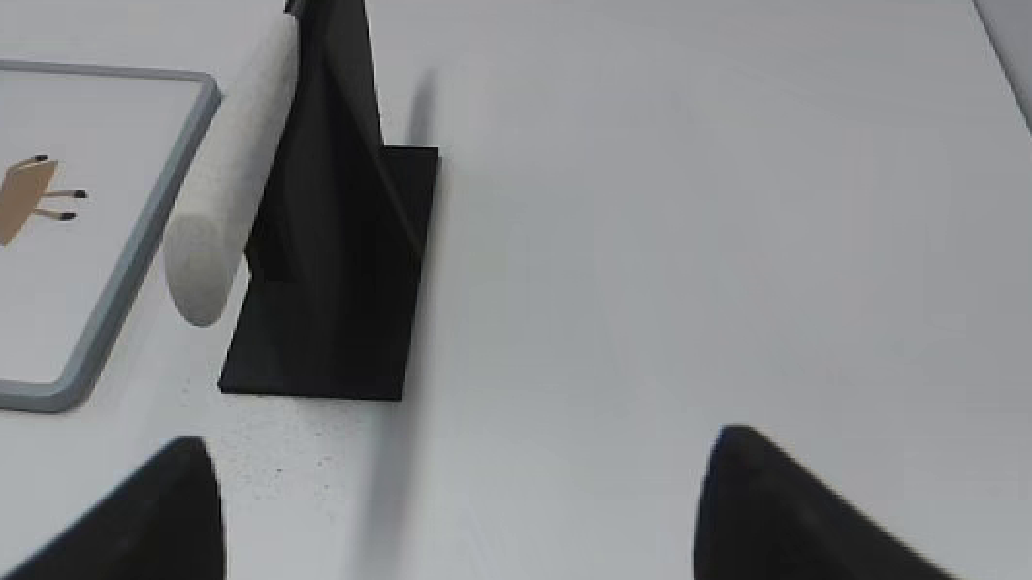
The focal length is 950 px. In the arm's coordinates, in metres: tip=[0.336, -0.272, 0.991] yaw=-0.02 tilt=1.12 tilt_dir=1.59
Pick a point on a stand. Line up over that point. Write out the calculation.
Stand: at (344, 251)
Spot straight below the gripper: below the picture
Offset right in the picture: about -0.065 m
Offset up in the picture: about 0.234 m
Picture right, in the arm's axes = (cos(yaw), sin(yaw)) = (cos(-0.02), sin(-0.02)) = (1.000, -0.020)
Picture up, in the arm's axes = (-sin(yaw), cos(yaw)) = (0.020, 1.000)
Move = offset right * picture right + offset up * picture up = -0.065 * (1.000, -0.020) + 0.234 * (0.020, 1.000) = (-0.060, 0.235) m
Target = tip + move = (0.336, -0.272) + (-0.060, 0.235) = (0.276, -0.037) m
Distance to move = sqrt((-0.060)^2 + 0.235^2) = 0.243 m
Lined up before moving (within 0.02 m)? 0.243 >= 0.02, so no
